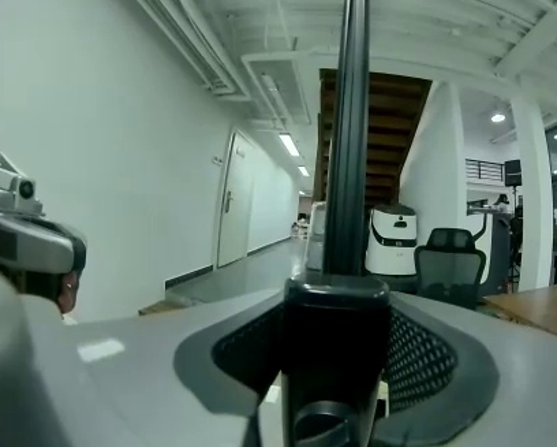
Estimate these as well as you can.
What is the distance between the camera and the surface at <283, 141>?
Answer: About 3.79 metres.
What is the distance between the camera and the surface at <206, 280>?
Answer: About 2.66 metres.
What is the distance between the camera and the surface at <391, 126>?
Answer: About 2.14 metres.
What is the distance between the camera and the surface at <246, 137>?
Answer: About 3.41 metres.
What is the distance between the camera and the surface at <179, 278>?
Answer: About 2.39 metres.
